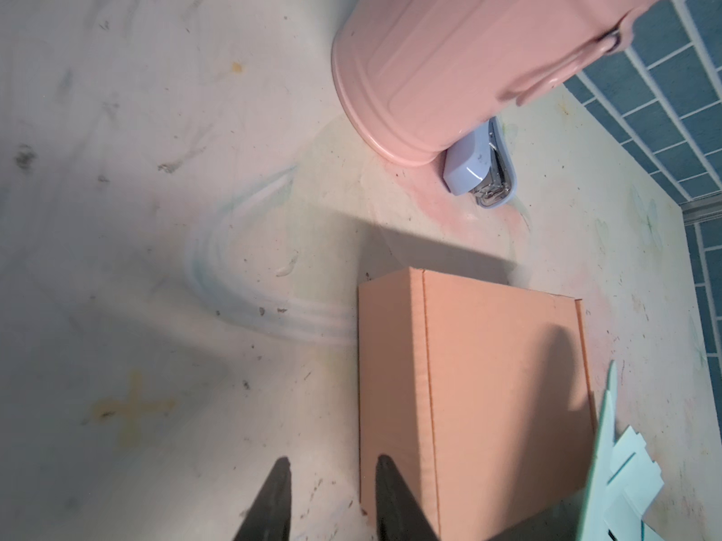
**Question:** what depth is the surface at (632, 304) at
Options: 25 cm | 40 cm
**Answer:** 40 cm

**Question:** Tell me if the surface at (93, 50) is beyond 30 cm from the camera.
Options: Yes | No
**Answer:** No

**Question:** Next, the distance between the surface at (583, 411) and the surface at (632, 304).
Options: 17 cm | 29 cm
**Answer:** 29 cm

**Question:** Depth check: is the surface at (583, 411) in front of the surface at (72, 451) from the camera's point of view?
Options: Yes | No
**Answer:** No

